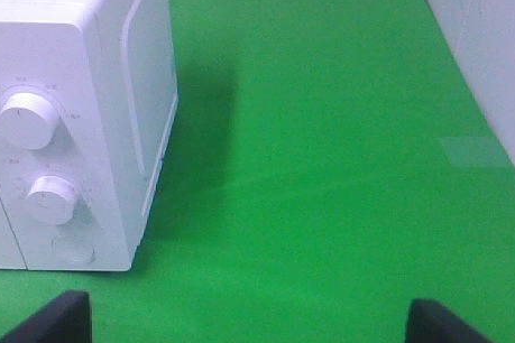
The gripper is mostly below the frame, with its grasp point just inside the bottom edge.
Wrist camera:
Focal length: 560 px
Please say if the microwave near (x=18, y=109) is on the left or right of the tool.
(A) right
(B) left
(B)
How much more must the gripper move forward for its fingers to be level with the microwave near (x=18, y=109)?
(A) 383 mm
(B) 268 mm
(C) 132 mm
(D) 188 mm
(B)
